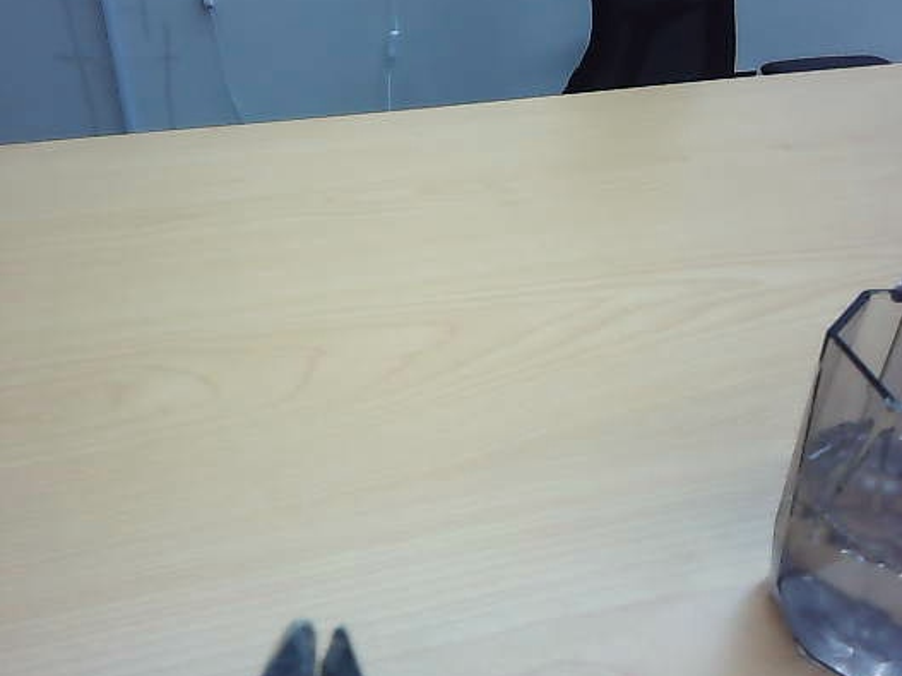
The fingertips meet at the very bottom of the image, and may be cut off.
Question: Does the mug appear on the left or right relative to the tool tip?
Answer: Right.

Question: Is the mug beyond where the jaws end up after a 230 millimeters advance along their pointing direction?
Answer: No.

